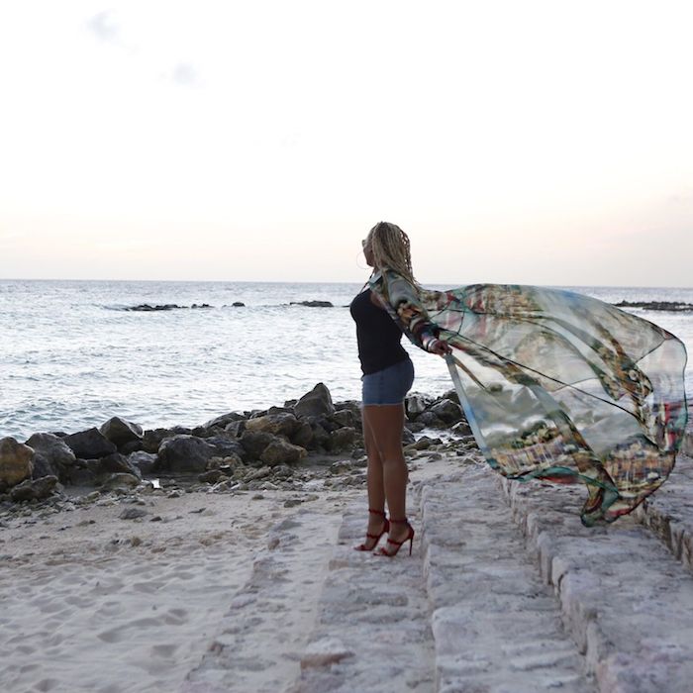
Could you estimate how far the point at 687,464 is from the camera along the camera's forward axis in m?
6.24

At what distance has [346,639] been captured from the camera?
4.11 m

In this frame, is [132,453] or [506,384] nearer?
[506,384]

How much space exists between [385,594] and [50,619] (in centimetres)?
239

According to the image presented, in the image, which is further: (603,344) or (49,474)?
(49,474)

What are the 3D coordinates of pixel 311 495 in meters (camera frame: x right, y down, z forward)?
(-0.41, 1.75, 9.11)

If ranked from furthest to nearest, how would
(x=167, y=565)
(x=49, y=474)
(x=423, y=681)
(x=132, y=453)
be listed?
(x=132, y=453) → (x=49, y=474) → (x=167, y=565) → (x=423, y=681)

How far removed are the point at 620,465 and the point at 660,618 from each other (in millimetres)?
1519

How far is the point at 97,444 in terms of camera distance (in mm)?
11797

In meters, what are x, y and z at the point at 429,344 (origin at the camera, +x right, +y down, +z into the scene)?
(0.49, -0.01, 4.61)

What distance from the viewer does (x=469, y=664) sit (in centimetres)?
351

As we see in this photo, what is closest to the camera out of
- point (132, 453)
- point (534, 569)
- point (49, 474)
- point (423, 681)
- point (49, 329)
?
point (423, 681)

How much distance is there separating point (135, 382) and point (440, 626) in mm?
19445

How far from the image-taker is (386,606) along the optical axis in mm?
4508

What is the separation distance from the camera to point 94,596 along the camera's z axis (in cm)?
576

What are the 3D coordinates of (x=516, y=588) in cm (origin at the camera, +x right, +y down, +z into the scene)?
(96, 137, 438)

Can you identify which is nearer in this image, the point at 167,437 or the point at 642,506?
the point at 642,506

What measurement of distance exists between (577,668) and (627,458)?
1872mm

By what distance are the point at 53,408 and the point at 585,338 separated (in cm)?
1460

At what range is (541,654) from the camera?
11.7 ft

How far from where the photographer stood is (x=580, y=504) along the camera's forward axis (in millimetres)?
5434

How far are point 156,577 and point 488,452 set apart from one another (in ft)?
9.42

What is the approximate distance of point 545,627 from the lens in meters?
3.88
